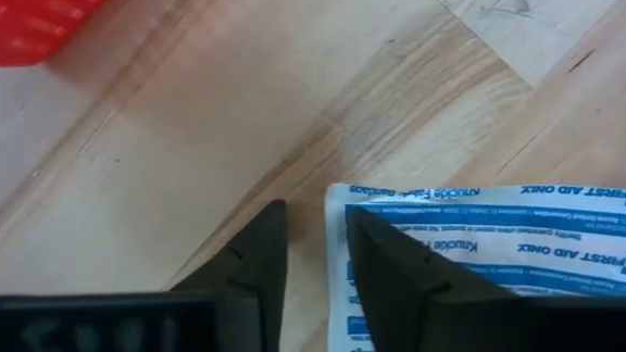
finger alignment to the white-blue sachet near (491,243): 0.05 metres right, 0.00 metres down
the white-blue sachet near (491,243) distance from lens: 0.10 metres
